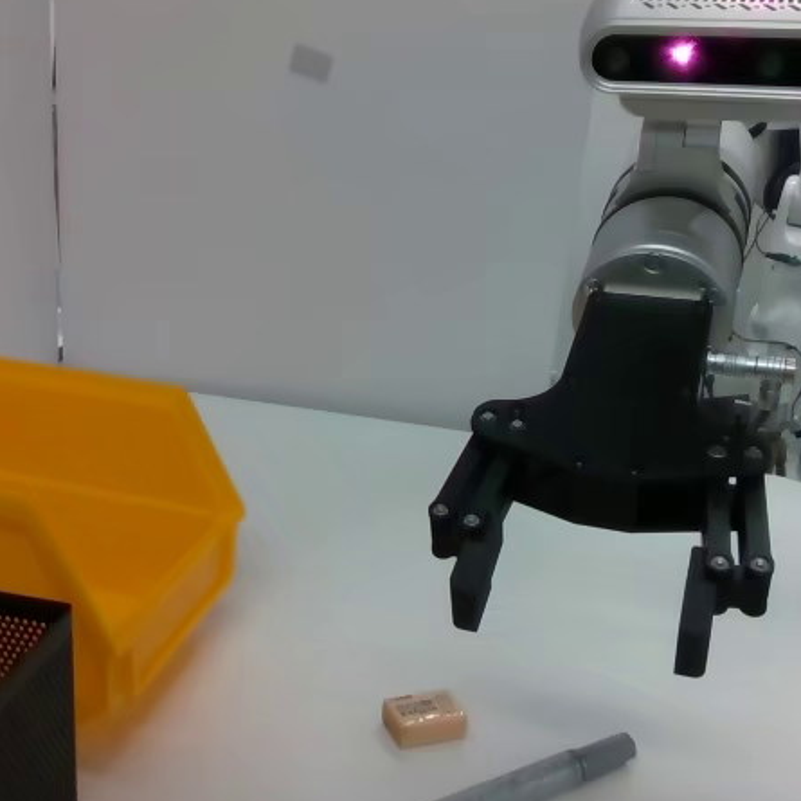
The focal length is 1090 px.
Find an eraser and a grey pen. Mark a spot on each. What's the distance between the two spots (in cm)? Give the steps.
Eraser: pixel (423, 717), depth ≈ 48.2 cm
Grey pen: pixel (524, 791), depth ≈ 44.6 cm
Gap in the image plane ≈ 4.3 cm
Depth gap = 48.2 - 44.6 = 3.6 cm
Total distance = √(gap in the image plane² + depth gap²) = √(4.3² + 3.6²) = 5.6 cm
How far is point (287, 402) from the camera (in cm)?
89.2
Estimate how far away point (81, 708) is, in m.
0.447
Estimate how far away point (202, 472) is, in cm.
54.2
